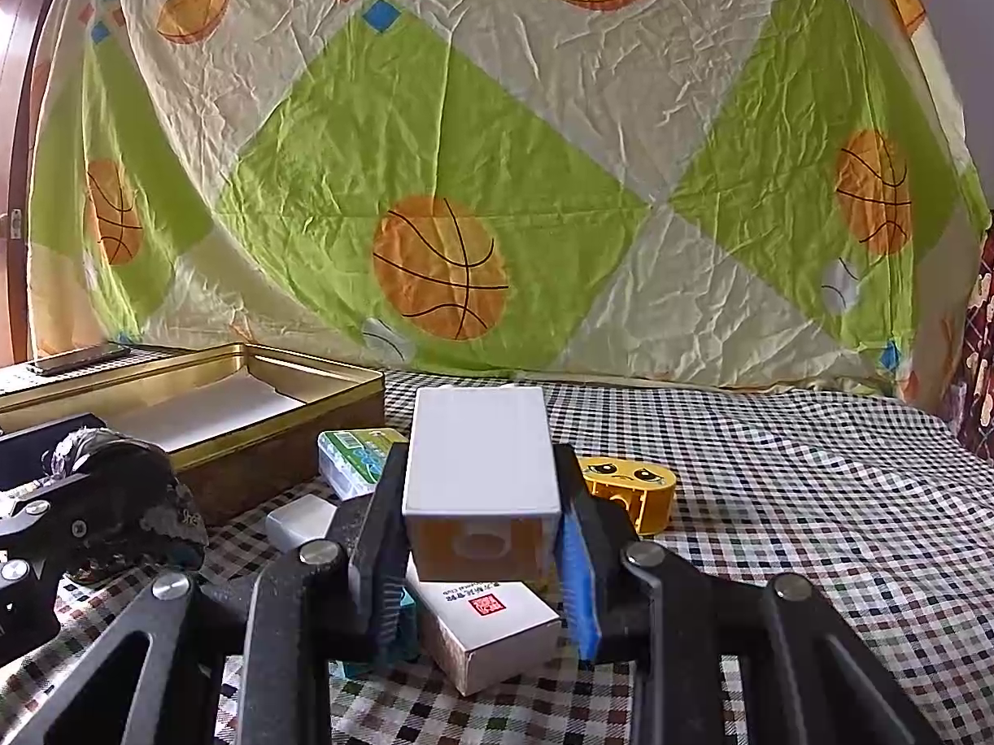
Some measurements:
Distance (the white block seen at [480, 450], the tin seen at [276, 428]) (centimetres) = 22
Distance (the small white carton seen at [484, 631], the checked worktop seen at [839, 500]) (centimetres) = 28
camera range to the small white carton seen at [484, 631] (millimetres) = 151
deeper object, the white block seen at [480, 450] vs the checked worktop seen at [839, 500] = checked worktop
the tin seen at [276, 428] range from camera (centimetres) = 28
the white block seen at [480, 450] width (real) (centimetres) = 3
